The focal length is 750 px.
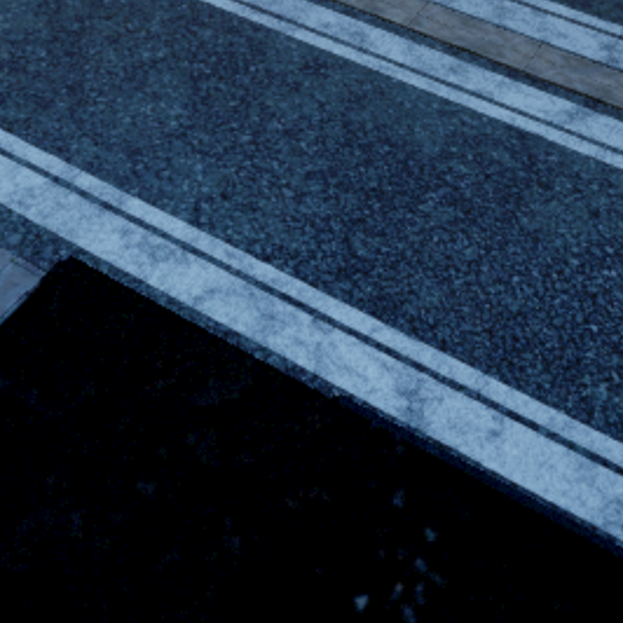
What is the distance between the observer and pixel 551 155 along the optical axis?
7431mm

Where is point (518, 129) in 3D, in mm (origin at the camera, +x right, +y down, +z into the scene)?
(1827, -1653, 7592)

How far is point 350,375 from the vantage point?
5.54 meters

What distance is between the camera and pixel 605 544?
4.09 feet

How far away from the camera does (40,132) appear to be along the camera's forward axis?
6.55 meters

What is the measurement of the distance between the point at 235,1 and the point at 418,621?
27.6 ft

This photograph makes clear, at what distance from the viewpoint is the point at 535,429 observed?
5552mm

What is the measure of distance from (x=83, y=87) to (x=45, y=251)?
208cm

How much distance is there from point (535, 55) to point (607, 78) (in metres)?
0.72

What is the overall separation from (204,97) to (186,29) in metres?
1.09

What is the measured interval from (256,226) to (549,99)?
344 cm

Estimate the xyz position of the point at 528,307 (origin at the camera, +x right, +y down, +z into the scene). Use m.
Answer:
(1.61, -0.01, 6.24)

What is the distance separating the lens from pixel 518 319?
6.15m

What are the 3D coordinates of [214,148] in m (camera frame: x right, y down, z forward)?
(-0.91, -1.45, 6.78)

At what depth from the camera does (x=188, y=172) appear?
6.54 meters

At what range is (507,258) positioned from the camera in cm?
653

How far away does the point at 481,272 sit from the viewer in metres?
6.39

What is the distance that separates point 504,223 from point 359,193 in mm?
1223
